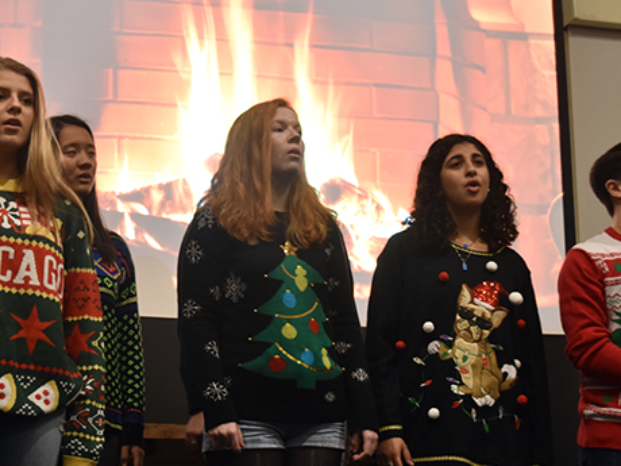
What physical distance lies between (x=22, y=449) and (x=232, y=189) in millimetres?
833

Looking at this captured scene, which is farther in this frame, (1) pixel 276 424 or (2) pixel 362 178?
(2) pixel 362 178

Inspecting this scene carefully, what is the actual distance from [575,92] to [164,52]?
6.27 ft

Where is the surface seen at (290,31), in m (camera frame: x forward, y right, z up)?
(3.58, -0.08, 0.82)

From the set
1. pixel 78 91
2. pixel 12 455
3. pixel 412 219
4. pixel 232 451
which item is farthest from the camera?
pixel 78 91

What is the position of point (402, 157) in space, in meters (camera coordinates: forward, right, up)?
(3.56, 0.37, 0.30)

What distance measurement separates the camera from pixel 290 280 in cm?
202

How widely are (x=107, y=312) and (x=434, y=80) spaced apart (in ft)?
6.63

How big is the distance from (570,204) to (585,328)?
1597 mm

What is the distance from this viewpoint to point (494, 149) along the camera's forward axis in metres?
3.72

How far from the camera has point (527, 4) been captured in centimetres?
393

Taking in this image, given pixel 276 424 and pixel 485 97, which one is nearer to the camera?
pixel 276 424

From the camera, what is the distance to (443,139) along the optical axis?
8.11 feet

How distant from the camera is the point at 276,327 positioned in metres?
1.97

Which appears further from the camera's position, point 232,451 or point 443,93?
point 443,93

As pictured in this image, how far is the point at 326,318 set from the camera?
2053mm

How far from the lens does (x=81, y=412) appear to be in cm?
167

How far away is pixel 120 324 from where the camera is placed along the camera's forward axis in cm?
220

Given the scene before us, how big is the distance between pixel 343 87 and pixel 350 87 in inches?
1.2

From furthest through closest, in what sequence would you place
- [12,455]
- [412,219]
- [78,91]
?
1. [78,91]
2. [412,219]
3. [12,455]

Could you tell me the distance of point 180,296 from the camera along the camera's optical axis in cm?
201

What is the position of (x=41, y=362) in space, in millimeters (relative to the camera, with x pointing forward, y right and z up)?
(1597, -494, -238)

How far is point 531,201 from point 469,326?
5.49ft
